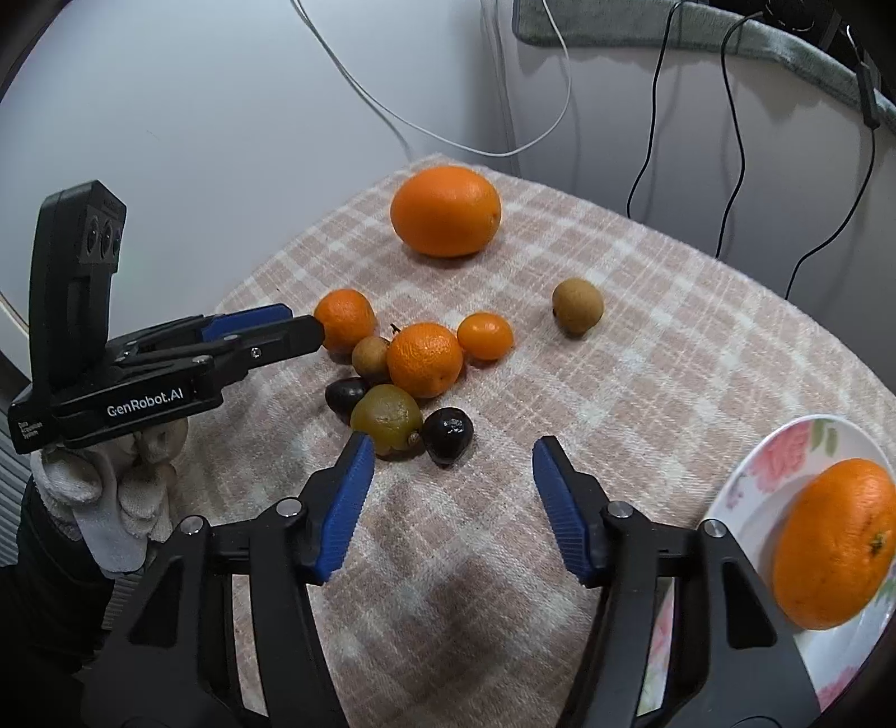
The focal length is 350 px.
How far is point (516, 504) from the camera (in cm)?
13.8
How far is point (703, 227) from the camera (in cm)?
32.0
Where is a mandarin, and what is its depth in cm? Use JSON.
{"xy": [344, 319], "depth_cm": 18.3}
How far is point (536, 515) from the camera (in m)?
0.132
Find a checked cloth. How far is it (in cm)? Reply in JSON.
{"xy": [643, 358], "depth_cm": 16.2}
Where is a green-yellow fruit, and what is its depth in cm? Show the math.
Location: (387, 418)
Edges: (365, 395), (414, 446)
Size in the image = √((414 - 365)² + (446 - 395)²) = 71 px
Physical size ≈ 3.2 cm
Depth = focal length · physical size / size in the image = 350 · 3.2 / 71 = 15.8 cm
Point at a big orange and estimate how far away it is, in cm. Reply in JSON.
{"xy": [446, 211], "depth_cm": 19.9}
